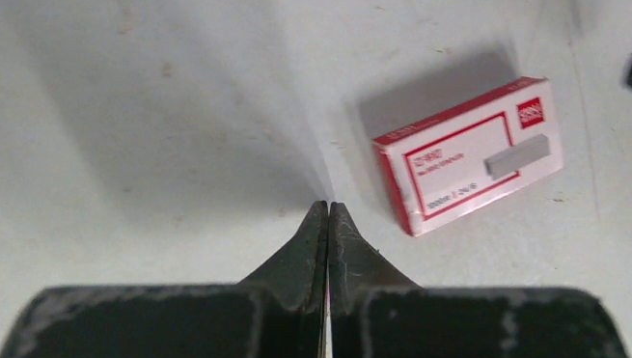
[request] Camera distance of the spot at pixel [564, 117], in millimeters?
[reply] 171 mm
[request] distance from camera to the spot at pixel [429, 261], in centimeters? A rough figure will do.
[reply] 17 cm
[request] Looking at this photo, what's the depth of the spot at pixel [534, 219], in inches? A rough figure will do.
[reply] 7 in
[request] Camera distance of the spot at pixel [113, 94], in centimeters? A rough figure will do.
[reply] 13 cm
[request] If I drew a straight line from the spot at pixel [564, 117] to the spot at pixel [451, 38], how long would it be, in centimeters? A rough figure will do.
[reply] 6 cm
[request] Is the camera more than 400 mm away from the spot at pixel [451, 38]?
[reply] no
